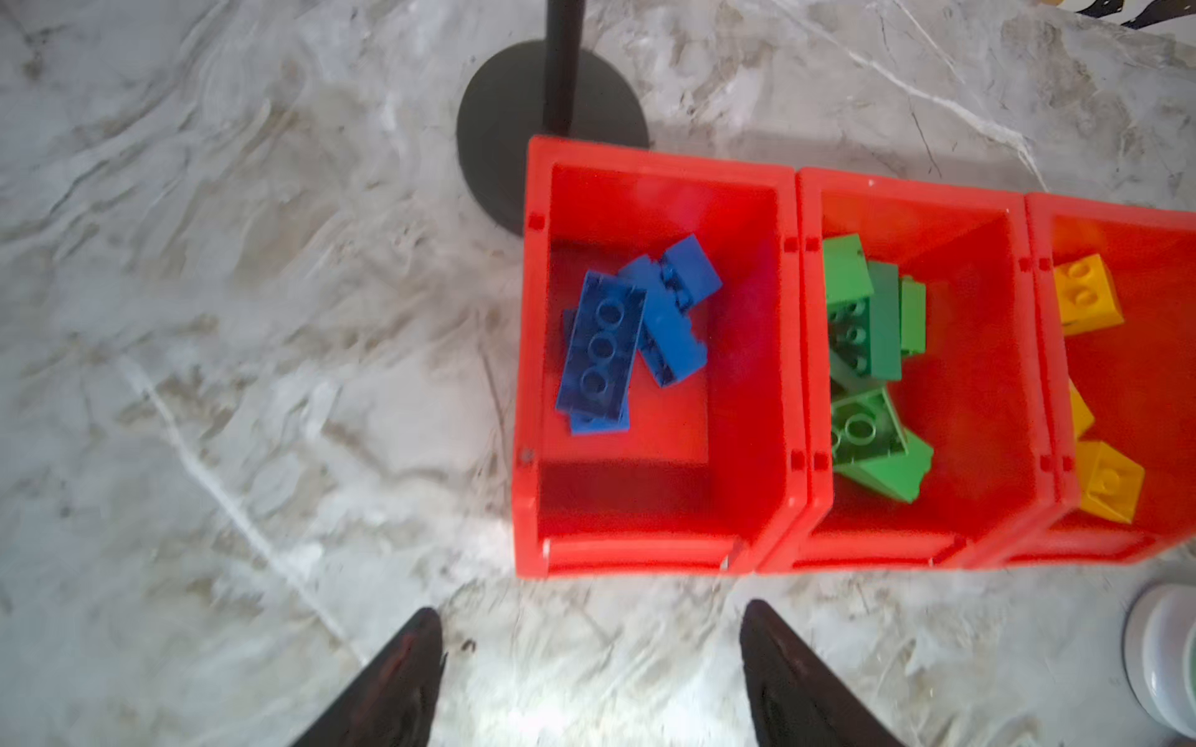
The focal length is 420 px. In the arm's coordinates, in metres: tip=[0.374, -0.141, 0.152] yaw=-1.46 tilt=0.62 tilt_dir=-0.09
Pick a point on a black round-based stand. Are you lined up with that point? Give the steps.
Black round-based stand: at (551, 109)
Going straight down, the gripper lands at: (555, 544)
Offset right in the image ~ -0.004 m
Offset up in the image ~ 0.205 m
Image right, in the arm's axes = (cos(yaw), sin(yaw)) = (cos(-1.46), sin(-1.46)) = (0.111, -0.994)
Image up, in the arm's axes = (-sin(yaw), cos(yaw)) = (0.994, 0.111)
Move = offset right * image right + offset up * image up = -0.004 * (0.111, -0.994) + 0.205 * (0.994, 0.111) = (0.203, 0.027) m
Target = tip + move = (0.374, -0.141) + (0.203, 0.027) = (0.577, -0.114) m
Distance to move = sqrt(0.203**2 + 0.027**2) = 0.205 m
Lined up (within 0.02 m)? 0.205 >= 0.02, so no
